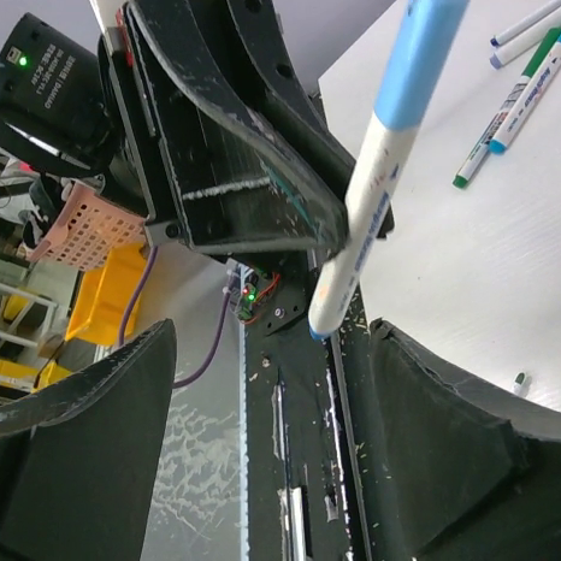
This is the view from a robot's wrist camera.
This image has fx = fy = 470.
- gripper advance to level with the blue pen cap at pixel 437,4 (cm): 2
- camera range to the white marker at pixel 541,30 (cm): 38
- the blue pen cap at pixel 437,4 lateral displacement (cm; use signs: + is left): -3
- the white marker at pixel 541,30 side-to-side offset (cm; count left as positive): -22
